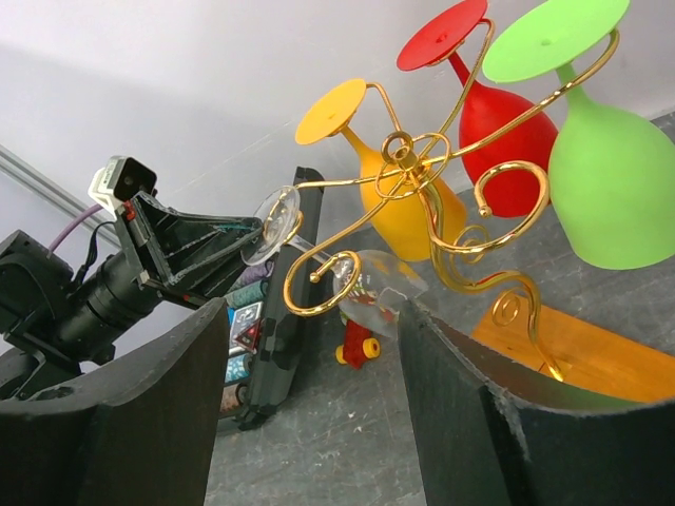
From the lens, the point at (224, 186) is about 33.8 inches away.
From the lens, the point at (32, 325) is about 13.7 inches away.
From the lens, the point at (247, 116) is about 28.8 inches away.
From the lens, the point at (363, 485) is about 21.5 inches away.
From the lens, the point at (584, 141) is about 11.1 inches away.
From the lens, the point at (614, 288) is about 19.9 inches away.
